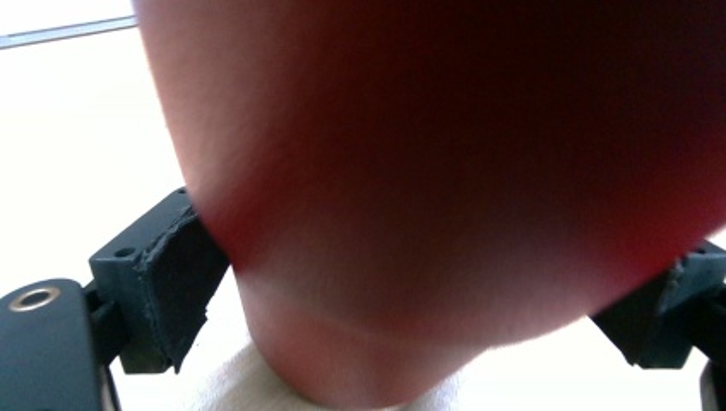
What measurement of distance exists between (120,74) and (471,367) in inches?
7.98

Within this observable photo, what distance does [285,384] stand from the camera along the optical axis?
0.106m

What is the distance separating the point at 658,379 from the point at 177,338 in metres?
0.153

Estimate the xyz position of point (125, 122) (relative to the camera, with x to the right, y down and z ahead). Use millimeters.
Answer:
(-104, -36, 161)

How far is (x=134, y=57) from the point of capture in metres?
0.192

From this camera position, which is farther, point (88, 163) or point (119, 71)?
point (119, 71)

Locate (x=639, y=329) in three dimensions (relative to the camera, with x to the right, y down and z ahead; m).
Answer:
(0.053, 0.024, 0.071)

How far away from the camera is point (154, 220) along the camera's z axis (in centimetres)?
7.4

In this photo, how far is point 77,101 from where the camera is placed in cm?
16.4

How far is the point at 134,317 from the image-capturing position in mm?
66

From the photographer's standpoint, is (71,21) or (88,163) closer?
(88,163)

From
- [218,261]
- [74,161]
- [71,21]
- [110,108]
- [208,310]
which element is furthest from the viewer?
[71,21]

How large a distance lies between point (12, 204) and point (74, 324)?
0.347ft

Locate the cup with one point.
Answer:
(446, 187)

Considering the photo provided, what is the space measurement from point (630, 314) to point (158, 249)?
0.296ft

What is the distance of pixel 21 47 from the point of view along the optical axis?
0.181 metres

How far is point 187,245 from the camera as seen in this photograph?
2.91 inches

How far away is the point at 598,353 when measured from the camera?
0.427 ft
